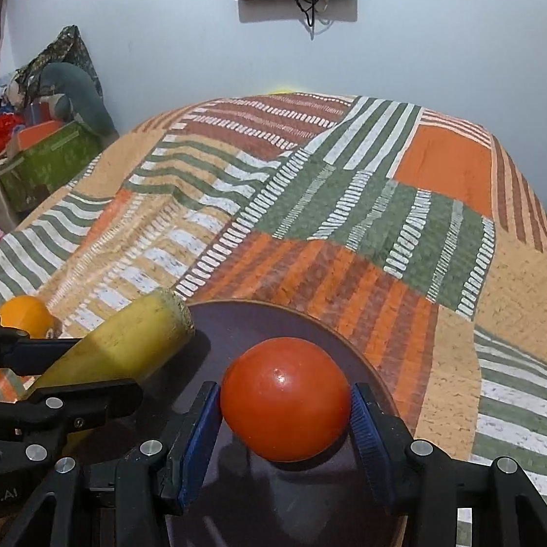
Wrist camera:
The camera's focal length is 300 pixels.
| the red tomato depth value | 9.8 cm. |
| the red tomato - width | 4.6 cm. |
